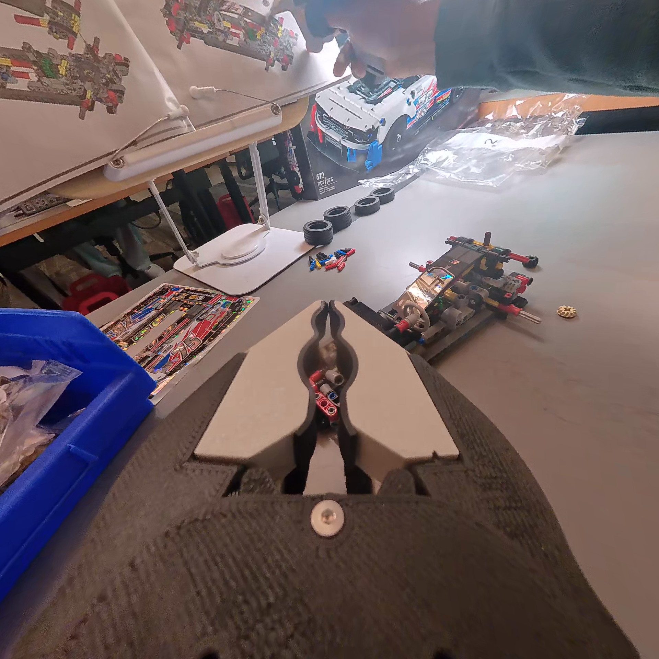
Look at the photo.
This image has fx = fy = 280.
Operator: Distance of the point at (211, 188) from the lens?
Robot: The depth is 214cm.
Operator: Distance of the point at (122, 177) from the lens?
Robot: The depth is 28cm.
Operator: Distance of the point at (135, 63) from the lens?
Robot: The depth is 27cm.
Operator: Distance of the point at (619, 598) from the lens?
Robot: The depth is 12cm.
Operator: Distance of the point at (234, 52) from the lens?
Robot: The depth is 32cm.
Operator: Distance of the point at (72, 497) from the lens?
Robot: The depth is 19cm.
